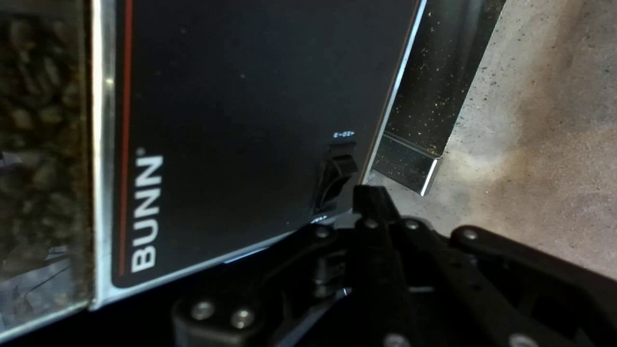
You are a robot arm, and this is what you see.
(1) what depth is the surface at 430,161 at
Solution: It's about 30.4 cm away.
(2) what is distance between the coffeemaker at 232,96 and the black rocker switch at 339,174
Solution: Straight line: 7.7 cm.
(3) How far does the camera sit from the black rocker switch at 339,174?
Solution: Approximately 18.2 cm.
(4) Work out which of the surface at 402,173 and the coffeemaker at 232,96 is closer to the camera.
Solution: It looks like the coffeemaker at 232,96 is nearer.
